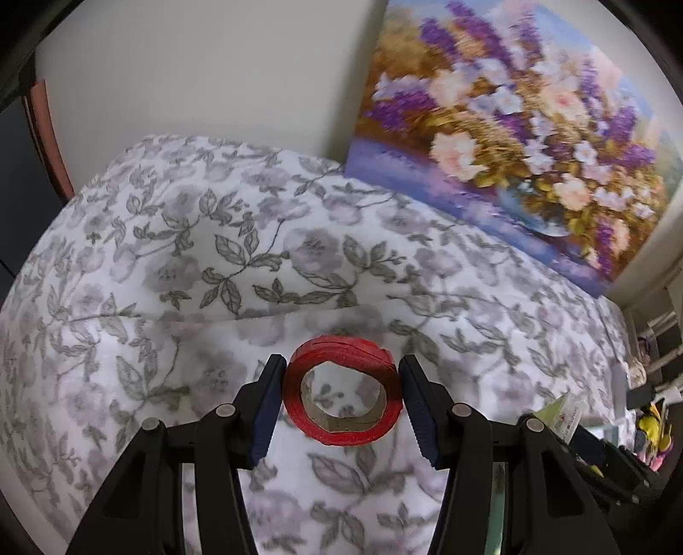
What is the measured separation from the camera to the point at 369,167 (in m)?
0.37

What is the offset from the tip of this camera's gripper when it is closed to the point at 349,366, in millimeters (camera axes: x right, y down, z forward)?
(4, -4, -22)

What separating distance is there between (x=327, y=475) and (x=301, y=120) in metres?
0.50

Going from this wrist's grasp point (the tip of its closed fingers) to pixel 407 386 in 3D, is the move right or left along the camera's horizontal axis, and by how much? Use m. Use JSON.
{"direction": "right", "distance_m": 0.028}

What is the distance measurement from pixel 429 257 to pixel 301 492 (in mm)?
301

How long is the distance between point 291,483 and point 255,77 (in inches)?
22.05

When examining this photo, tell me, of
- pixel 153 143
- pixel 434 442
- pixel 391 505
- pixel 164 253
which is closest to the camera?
pixel 434 442

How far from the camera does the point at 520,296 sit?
319 mm

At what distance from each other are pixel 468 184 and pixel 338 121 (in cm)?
23.5

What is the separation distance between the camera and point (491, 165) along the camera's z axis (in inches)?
11.81

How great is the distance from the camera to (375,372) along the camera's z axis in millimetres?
108

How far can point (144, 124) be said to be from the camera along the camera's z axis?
1.324ft

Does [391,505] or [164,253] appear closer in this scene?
[391,505]

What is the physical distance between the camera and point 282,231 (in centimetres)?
30.7

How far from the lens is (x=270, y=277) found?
0.894 feet

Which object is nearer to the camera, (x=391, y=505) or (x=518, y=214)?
(x=391, y=505)

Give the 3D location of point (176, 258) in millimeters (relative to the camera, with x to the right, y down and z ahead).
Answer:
(-194, -42, 265)

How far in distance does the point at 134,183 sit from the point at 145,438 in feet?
1.52

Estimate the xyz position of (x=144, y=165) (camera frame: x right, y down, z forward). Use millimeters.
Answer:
(-368, -240, 347)

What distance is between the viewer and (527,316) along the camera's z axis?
11.89 inches

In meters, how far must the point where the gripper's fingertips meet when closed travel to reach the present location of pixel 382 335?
0.14

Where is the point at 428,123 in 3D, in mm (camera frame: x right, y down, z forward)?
(121, -232, 289)

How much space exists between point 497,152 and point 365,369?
1.176ft

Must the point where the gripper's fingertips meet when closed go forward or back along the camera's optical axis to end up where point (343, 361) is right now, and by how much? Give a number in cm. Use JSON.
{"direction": "back", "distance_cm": 2.3}

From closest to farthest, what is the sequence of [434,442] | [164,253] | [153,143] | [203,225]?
[434,442] → [164,253] → [203,225] → [153,143]

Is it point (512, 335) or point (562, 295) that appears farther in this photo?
point (562, 295)

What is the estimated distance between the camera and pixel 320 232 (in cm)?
31.6
